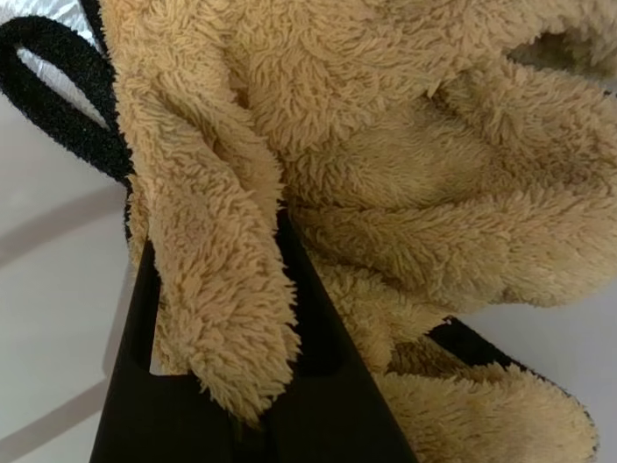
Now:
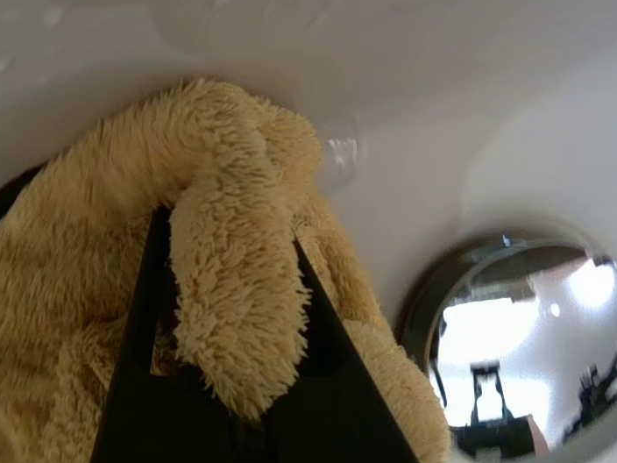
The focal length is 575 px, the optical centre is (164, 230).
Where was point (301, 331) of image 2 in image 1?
on the gripper
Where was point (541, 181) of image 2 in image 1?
out of view
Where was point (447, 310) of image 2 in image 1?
out of view
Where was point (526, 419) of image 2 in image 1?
out of view
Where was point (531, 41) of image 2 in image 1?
out of view
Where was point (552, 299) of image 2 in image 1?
out of view
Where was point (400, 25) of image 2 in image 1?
out of view
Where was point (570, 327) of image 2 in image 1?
out of view
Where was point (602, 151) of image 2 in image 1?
out of view
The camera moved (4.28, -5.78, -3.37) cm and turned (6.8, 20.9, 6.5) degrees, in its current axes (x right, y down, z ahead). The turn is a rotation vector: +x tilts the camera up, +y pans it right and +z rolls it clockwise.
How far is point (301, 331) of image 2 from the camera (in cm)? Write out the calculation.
In image 1: it moves with the camera, so can't triangulate
Depth by eye ≈ 9.0 cm
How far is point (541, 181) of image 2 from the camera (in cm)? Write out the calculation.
In image 1: out of view, so can't triangulate
Depth by eye ≈ 16.2 cm
